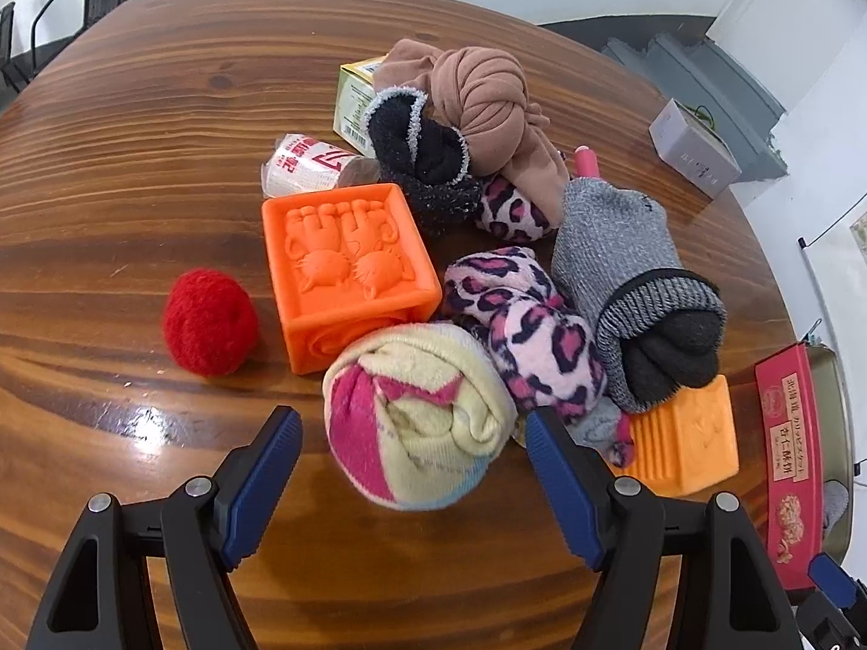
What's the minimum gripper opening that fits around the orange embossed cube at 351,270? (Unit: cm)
Approx. 5.3 cm.
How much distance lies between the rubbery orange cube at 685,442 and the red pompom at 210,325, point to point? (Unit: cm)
Approx. 19.4 cm.
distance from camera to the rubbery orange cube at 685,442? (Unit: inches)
Approx. 4.7 in.
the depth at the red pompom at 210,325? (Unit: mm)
Approx. 118 mm.
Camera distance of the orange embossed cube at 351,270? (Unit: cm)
Approx. 12.3 cm.
